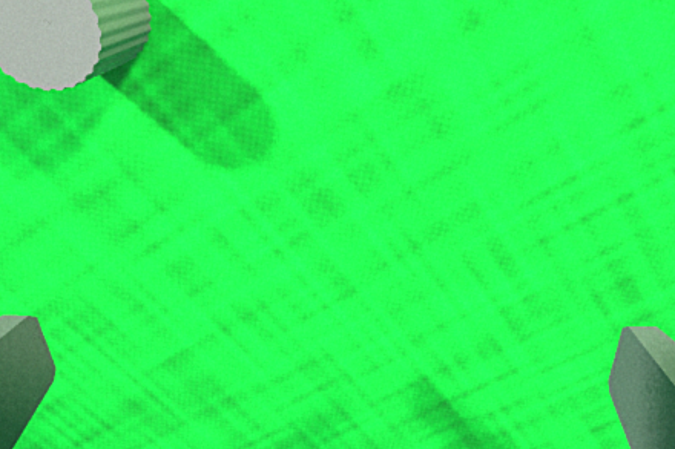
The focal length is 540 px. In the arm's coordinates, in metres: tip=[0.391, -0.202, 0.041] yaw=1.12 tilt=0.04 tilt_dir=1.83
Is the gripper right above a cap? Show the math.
Cap: at (57, 17)
Spot straight below the gripper: (344, 190)
Error right in the picture ≈ -0.051 m
Error up in the picture ≈ 0.046 m
Picture right, in the arm's axes = (cos(yaw), sin(yaw)) = (cos(1.12), sin(1.12)) = (0.436, 0.900)
Picture up, in the arm's axes = (-sin(yaw), cos(yaw)) = (-0.900, 0.436)
Move = error right × picture right + error up × picture up = -0.051 × (0.436, 0.900) + 0.046 × (-0.900, 0.436) = (-0.064, -0.026) m
New position = tip + move = (0.391, -0.202) + (-0.064, -0.026) = (0.327, -0.228) m
Distance to move = √((-0.064)² + (-0.026)²) = 0.069 m
Lined up (within 0.02 m)? 0.069 ≥ 0.02, so no
